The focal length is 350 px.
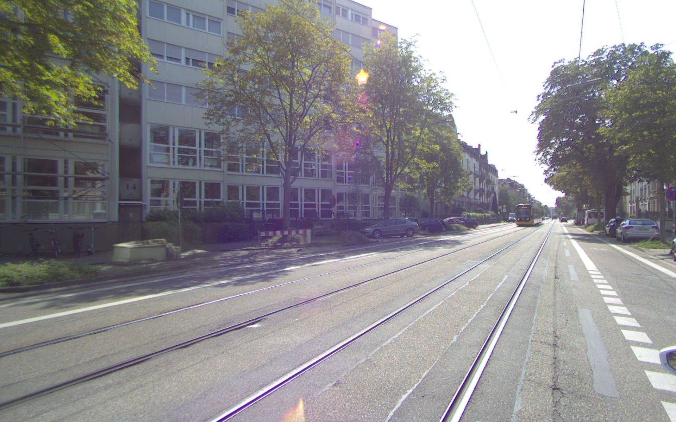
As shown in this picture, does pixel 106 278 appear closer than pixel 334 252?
Yes

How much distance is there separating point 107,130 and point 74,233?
5.73 m

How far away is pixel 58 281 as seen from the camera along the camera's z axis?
758 centimetres

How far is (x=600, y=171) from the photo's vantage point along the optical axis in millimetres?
31074

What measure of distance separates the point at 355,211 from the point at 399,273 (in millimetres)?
27707

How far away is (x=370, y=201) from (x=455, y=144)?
11.2m

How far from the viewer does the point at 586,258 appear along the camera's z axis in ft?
37.0

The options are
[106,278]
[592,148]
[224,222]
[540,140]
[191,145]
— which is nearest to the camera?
[106,278]

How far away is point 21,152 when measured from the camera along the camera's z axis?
15.6 m

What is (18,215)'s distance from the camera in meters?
14.8

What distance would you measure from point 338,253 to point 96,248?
11262 millimetres

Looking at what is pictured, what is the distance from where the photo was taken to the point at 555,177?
5910cm

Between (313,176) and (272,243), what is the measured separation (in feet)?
52.7

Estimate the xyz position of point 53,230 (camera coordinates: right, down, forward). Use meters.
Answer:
(-12.53, 0.69, 15.12)

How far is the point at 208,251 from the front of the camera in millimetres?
14829

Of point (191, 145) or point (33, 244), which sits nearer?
point (33, 244)

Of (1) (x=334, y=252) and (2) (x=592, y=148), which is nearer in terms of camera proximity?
(1) (x=334, y=252)

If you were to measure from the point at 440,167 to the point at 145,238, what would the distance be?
109 ft

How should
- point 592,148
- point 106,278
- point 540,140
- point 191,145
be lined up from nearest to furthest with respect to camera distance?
point 106,278, point 191,145, point 592,148, point 540,140

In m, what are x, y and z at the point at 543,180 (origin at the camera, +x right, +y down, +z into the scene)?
(43.92, -6.97, 75.14)

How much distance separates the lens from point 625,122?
16433 mm

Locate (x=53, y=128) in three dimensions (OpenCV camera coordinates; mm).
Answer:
(-13288, -3798, 16026)

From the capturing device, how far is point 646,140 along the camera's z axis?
15669 millimetres
